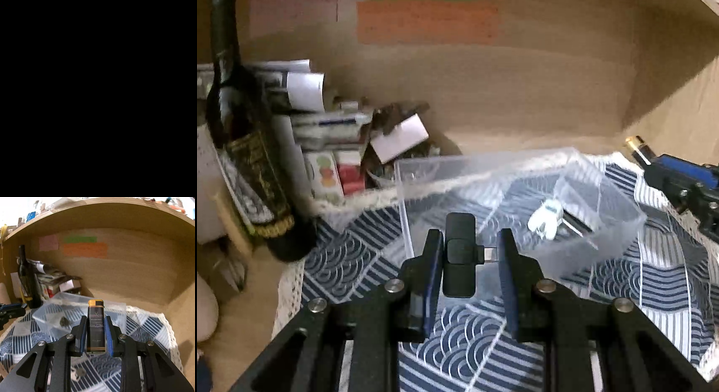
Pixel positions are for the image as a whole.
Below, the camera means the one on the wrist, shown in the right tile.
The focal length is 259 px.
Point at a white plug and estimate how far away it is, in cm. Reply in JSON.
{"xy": [547, 216], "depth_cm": 29.0}
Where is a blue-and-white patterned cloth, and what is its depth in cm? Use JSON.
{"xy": [631, 279], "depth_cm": 25.4}
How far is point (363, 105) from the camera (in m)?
0.347
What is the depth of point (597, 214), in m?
0.317
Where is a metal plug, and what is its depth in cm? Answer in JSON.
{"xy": [459, 256], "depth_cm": 11.7}
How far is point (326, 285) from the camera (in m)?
0.217
